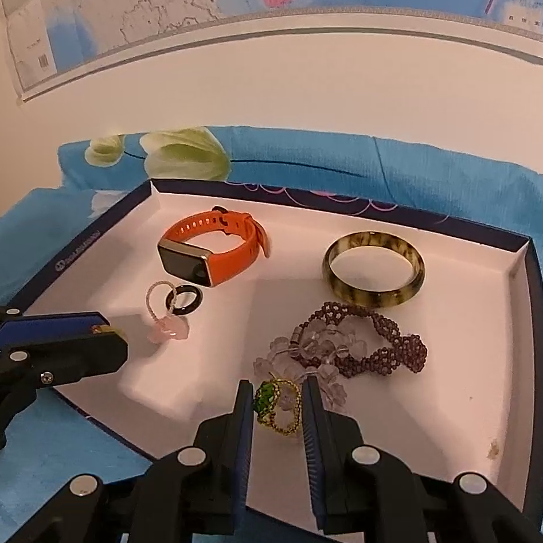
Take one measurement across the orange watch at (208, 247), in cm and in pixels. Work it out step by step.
True size ≈ 6.7 cm
Endpoints: (165, 270), (256, 222)
Size in the image = √((256 - 165)² + (270 - 222)²) = 103 px
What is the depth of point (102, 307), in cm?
21.3
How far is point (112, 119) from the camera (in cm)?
37.0
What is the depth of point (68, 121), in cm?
40.6
